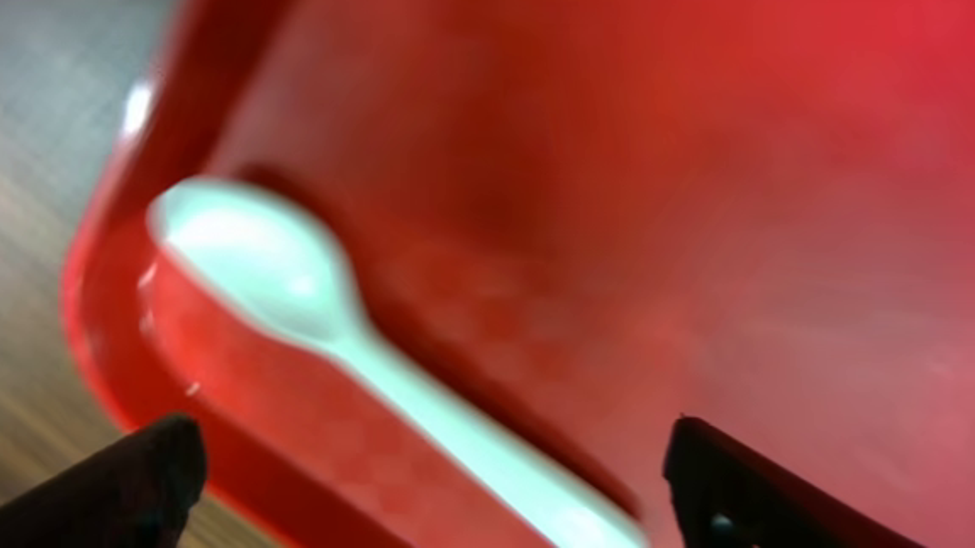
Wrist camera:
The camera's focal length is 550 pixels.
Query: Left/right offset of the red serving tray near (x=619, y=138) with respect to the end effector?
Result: right by 4.0cm
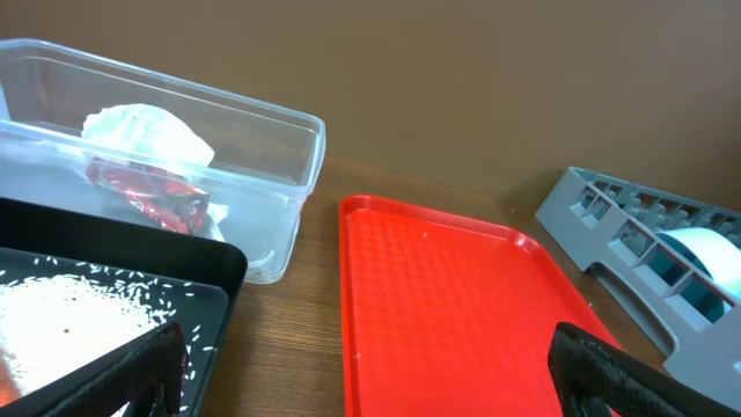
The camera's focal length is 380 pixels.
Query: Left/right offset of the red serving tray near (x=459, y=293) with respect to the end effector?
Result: right by 9.6cm
